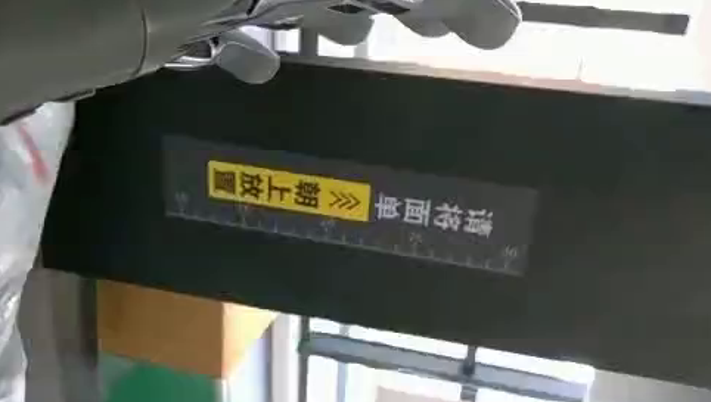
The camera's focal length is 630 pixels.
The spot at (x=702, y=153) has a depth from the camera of 249 millimeters.
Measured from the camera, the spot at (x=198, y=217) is 323 millimeters away.
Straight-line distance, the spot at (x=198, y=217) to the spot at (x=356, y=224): 84 millimeters.
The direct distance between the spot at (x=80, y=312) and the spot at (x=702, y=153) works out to 367 millimeters.
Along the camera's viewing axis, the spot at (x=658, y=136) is 252 millimeters out.
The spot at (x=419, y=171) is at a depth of 283 millimeters.
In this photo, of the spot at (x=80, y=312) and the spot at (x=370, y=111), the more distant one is the spot at (x=80, y=312).
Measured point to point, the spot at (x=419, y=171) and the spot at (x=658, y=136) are 99 millimeters apart.
